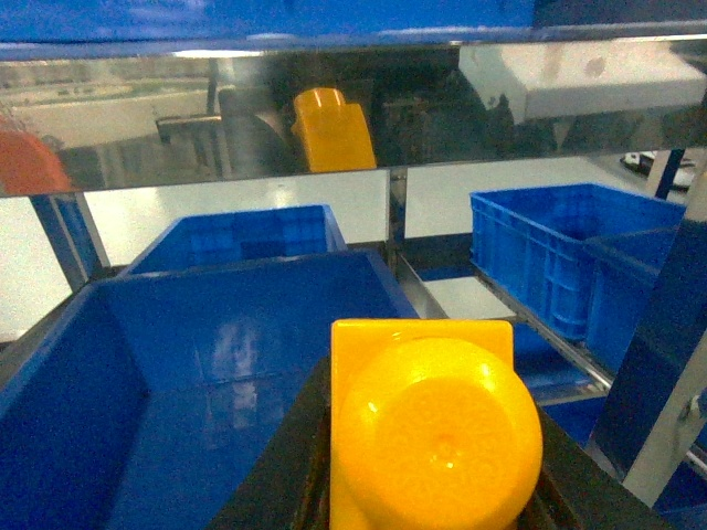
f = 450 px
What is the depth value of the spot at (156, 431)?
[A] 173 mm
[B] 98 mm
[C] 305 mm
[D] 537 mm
D
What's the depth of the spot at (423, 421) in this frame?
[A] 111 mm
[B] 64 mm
B
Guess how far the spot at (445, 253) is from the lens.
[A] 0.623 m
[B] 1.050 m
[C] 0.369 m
B
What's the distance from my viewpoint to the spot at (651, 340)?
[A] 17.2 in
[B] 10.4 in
B
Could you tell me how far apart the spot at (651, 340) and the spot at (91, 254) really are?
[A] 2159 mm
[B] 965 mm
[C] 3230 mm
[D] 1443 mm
B
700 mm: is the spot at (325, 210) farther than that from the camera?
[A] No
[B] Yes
B
